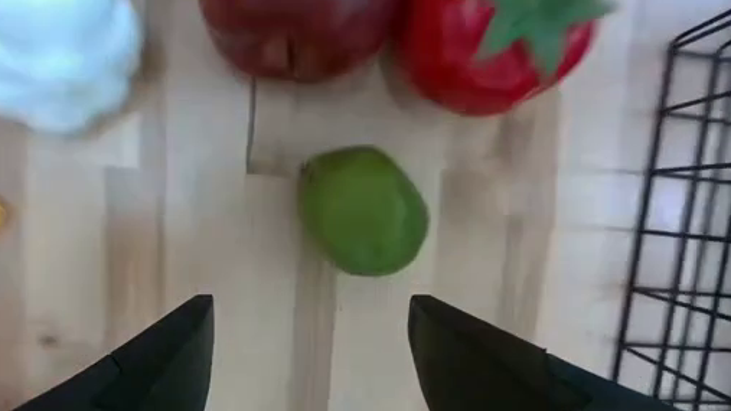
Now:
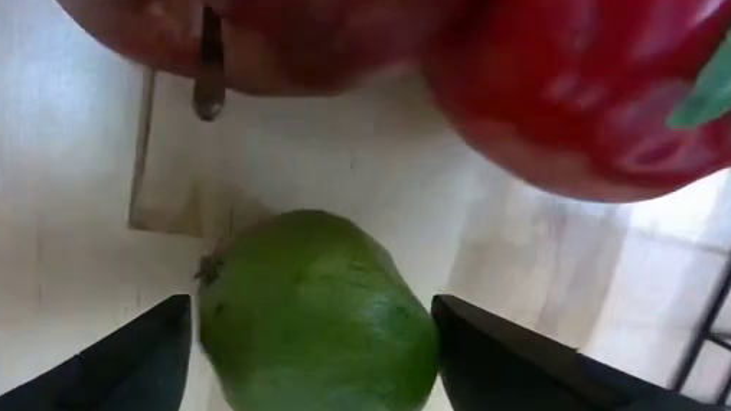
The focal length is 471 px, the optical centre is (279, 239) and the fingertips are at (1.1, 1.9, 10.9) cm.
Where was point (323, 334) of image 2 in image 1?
[359, 192]
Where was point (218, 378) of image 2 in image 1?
[306, 232]
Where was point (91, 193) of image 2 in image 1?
[225, 157]
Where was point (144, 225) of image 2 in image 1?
[255, 171]
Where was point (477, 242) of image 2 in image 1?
[453, 173]
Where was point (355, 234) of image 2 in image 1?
[372, 153]
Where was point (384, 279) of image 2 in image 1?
[388, 168]
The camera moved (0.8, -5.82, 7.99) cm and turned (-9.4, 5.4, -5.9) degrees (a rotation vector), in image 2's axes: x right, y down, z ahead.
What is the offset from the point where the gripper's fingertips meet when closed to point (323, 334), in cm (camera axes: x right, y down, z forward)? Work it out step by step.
In image 1: (359, 192)
Lens distortion: small
Without the rotation = (359, 192) rotated by (9.4, -5.4, 5.9) degrees = (324, 120)
Shift in y = 120 − 334 = -214 px
Pixels from centre = 120 − 239 = -119 px
Depth = (focal length × move down − pixels from centre × move ahead) / shift = (471 × (-5.82) − (-119) × 7.99) / (-214) = (-2741.22 − (-950.81)) / (-214) = -1790.41 / (-214) = 8.4 cm
Right of the camera = (x − centre x) × depth / focal length = (323 − 279) × 8.4 / 471 = 0.8 cm
Down from the camera = (y − centre y) × depth / focal length = (334 − 239) × 8.4 / 471 = 1.7 cm
From the fingertips = (right, down, depth) − fingertips = (0.8, 1.7, 8.4) − (1.1, 1.9, 10.9) = (-0.3, -0.2, -2.5) cm
If I closed now, would that point be between the fingertips? maybe
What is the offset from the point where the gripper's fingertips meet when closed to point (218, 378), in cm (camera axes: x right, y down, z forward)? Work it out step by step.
In image 1: (306, 232)
Lens distortion: small
Without the rotation = (306, 232) rotated by (9.4, -5.4, 5.9) degrees = (266, 155)
Shift in y = 155 − 378 = -223 px
Pixels from centre = 155 − 239 = -84 px
Depth = (focal length × move down − pixels from centre × move ahead) / shift = (471 × (-5.82) − (-84) × 7.99) / (-223) = (-2741.22 − (-671.16)) / (-223) = -2070.06 / (-223) = 9.3 cm
Right of the camera = (x − centre x) × depth / focal length = (218 − 279) × 9.3 / 471 = -1.2 cm
Down from the camera = (y − centre y) × depth / focal length = (378 − 239) × 9.3 / 471 = 2.7 cm
From the fingertips = (right, down, depth) − fingertips = (-1.2, 2.7, 9.3) − (1.1, 1.9, 10.9) = (-2.3, 0.8, -1.6) cm
If I closed now, would that point be between the fingertips? maybe
